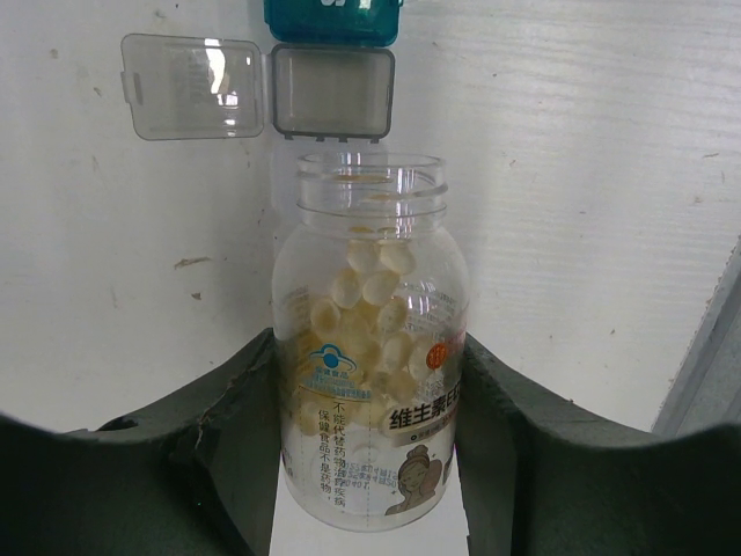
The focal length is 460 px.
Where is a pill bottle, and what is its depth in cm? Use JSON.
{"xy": [372, 275], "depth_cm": 9.8}
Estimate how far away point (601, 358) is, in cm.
21.9
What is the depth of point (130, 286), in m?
0.20
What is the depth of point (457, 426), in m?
0.13
